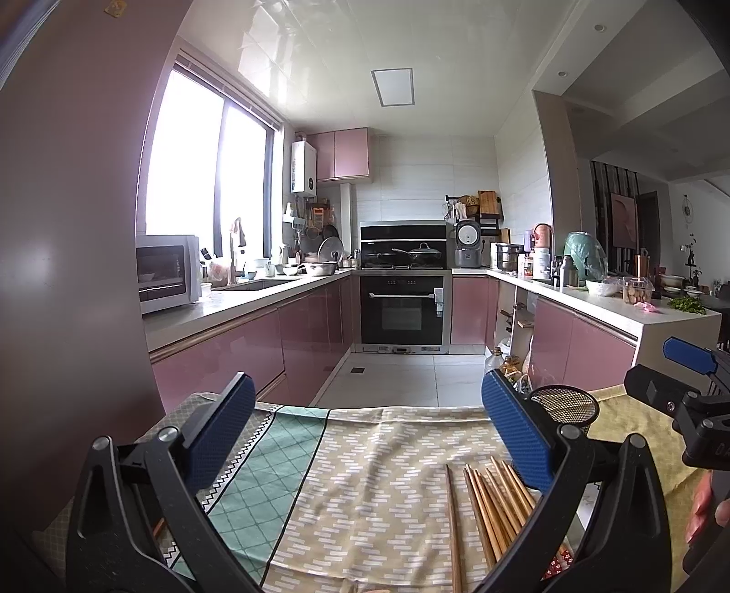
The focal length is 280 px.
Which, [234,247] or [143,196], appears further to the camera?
[234,247]

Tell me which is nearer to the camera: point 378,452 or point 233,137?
point 378,452

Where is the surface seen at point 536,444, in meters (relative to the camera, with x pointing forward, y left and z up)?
(0.063, -0.049, -0.044)

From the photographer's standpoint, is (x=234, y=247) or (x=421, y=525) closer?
(x=421, y=525)

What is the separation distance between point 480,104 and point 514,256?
137.9 centimetres

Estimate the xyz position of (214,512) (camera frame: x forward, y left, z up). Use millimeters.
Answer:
(190, 159, -225)

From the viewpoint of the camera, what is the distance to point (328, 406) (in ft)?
5.550

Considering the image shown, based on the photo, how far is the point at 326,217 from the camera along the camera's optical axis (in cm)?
295.8

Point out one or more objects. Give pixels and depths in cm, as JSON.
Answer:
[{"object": "chopsticks", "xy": [493, 507], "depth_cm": 20.2}, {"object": "cup", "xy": [568, 404], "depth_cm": 24.6}]

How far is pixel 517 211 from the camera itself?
2239mm

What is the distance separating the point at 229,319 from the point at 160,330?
30.2 centimetres

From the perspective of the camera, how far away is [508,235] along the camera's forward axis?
2.530 metres

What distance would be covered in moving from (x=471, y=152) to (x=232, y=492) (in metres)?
3.304

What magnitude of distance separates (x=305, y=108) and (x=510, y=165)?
6.517ft

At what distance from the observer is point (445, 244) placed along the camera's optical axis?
2.735m

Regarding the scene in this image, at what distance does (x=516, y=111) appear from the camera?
1786 mm

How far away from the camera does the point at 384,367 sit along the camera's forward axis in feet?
7.534

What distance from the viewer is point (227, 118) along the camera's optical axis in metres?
1.587
